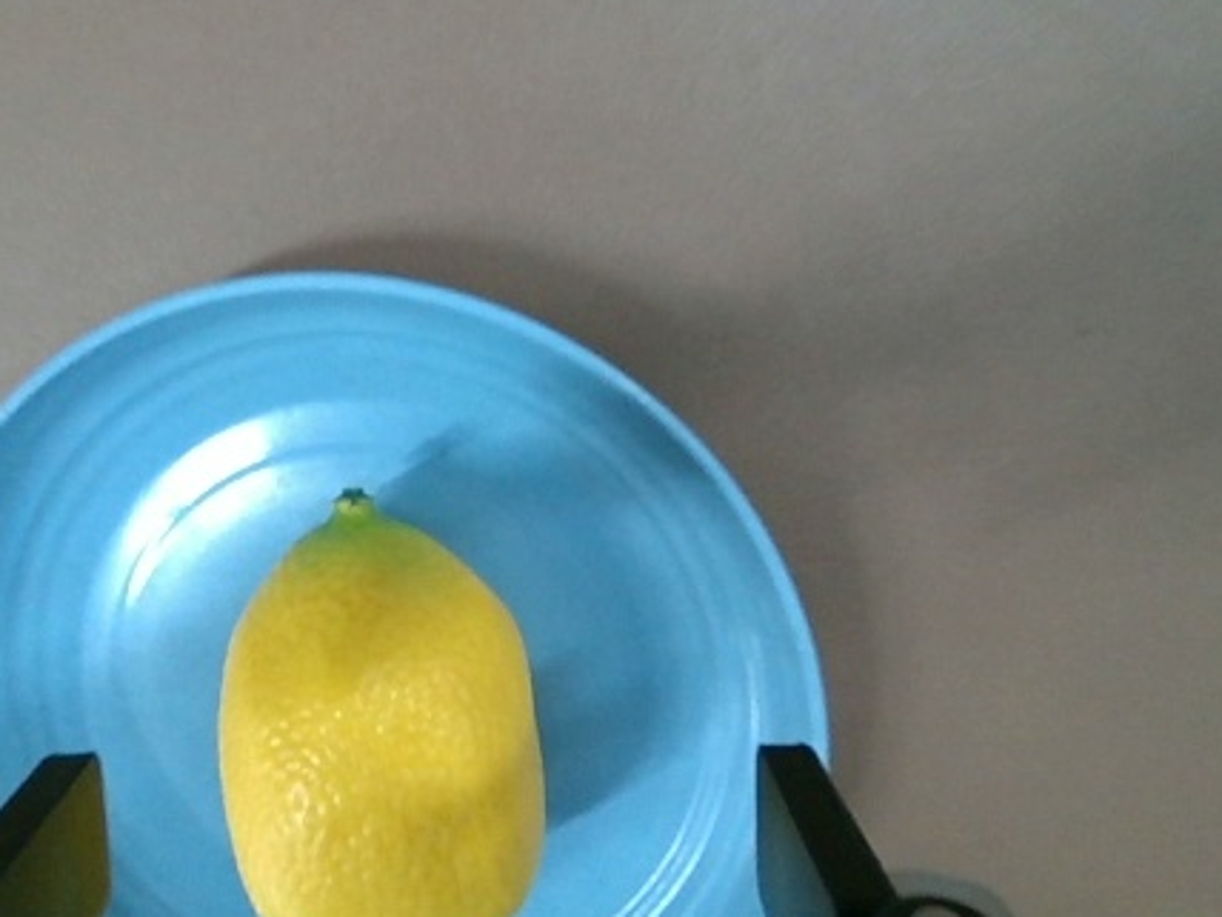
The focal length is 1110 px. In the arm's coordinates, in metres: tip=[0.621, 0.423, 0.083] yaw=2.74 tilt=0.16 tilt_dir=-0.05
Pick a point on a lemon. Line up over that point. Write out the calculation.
Lemon: pixel (381, 769)
Where the gripper would land: (473, 662)
Error right in the image ≈ -0.012 m
Error up in the image ≈ -0.012 m
Image right, in the arm's axes = (cos(yaw), sin(yaw)) = (cos(2.74), sin(2.74)) = (-0.920, 0.391)
Image up, in the arm's axes = (-sin(yaw), cos(yaw)) = (-0.391, -0.920)
Move = error right · image right + error up · image up = -0.012 · (-0.920, 0.391) + (-0.012) · (-0.391, -0.920) = (0.016, 0.006) m
New position = tip + move = (0.621, 0.423) + (0.016, 0.006) = (0.637, 0.429) m
Length of the move = √(0.016² + 0.006²) = 0.017 m
Lined up already (within 0.02 m)? 0.017 < 0.02, so yes
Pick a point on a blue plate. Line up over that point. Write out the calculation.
Blue plate: pixel (109, 521)
Where the gripper would land: (473, 662)
Error right in the image ≈ -0.084 m
Error up in the image ≈ 0.014 m
Image right, in the arm's axes = (cos(yaw), sin(yaw)) = (cos(2.74), sin(2.74)) = (-0.920, 0.391)
Image up, in the arm's axes = (-sin(yaw), cos(yaw)) = (-0.391, -0.920)
Move = error right · image right + error up · image up = -0.084 · (-0.920, 0.391) + 0.014 · (-0.391, -0.920) = (0.072, -0.046) m
New position = tip + move = (0.621, 0.423) + (0.072, -0.046) = (0.693, 0.377) m
Length of the move = √(0.072² + (-0.046)²) = 0.085 m
Lined up already (within 0.02 m)? 0.085 ≥ 0.02, so no
